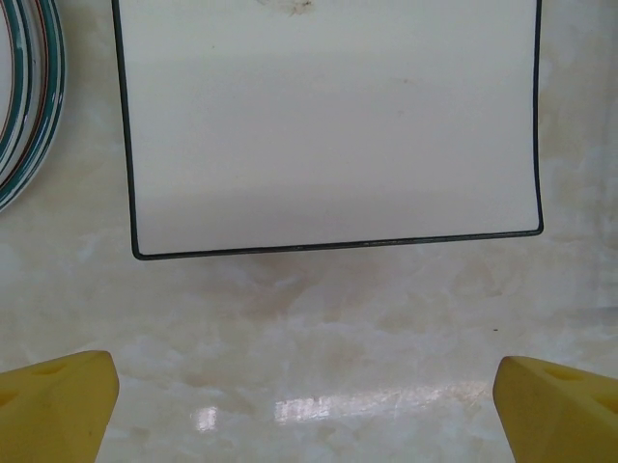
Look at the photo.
### What's the distance to pixel (131, 391) from the camera position in cm?
23.8 centimetres

### The square plate at (328, 125) or pixel (365, 390): which one is farther away from the camera?
Pixel (365, 390)

### please estimate depth for the round plate at (29, 106)
Answer in cm.
17.6 centimetres

### Distance of pixel (440, 126) from the lens in cm?
19.5 centimetres

### Which object lies further away from the lens, pixel (460, 338) or pixel (63, 138)?
Pixel (460, 338)

